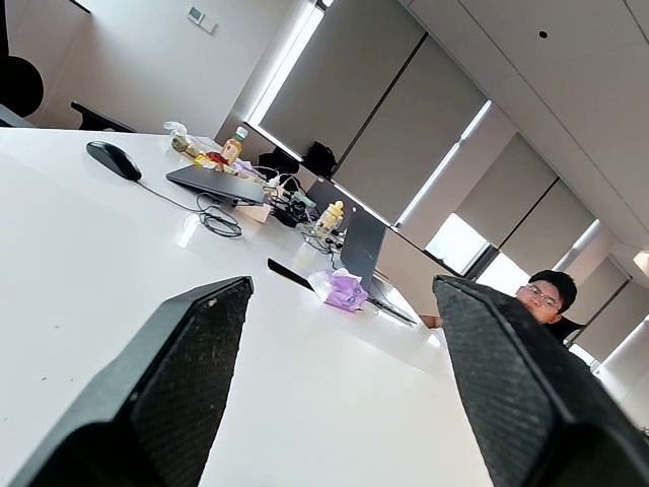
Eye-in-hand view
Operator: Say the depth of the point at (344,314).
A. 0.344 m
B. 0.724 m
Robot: B
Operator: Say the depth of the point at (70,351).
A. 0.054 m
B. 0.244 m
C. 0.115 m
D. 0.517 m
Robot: B
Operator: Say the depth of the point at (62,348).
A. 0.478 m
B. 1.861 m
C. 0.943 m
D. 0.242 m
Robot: D
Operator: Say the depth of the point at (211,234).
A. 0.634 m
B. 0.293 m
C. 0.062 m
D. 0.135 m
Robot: A
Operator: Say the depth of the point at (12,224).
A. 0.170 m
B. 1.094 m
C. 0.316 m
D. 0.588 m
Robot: C
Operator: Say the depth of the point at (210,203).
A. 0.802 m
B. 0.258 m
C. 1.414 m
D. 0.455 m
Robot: A
